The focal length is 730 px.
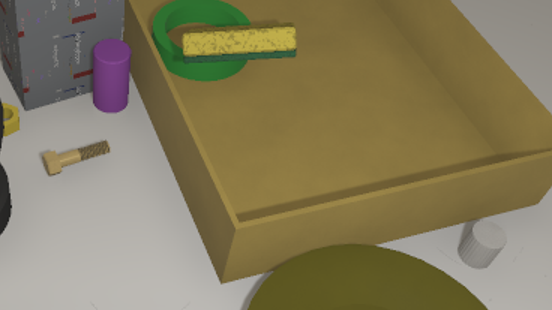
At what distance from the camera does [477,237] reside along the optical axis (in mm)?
613

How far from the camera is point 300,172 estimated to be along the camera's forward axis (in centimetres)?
65.7

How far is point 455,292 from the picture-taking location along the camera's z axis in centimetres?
58.7

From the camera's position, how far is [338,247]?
0.59 m

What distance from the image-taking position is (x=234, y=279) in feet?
1.88

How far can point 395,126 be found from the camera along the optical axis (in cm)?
71.8

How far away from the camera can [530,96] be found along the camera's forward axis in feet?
2.19

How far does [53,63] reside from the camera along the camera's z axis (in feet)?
2.04

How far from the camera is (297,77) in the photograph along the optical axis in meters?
0.74
